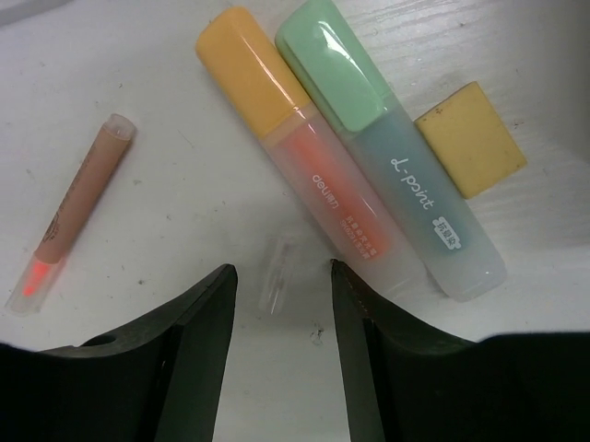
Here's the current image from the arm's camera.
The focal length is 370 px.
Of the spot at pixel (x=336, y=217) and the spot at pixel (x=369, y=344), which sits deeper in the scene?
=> spot at pixel (x=336, y=217)
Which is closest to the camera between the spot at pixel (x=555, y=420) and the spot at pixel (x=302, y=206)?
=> spot at pixel (x=555, y=420)
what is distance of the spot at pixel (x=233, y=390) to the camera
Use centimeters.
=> 17.8
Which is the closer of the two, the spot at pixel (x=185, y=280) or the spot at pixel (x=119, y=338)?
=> spot at pixel (x=119, y=338)
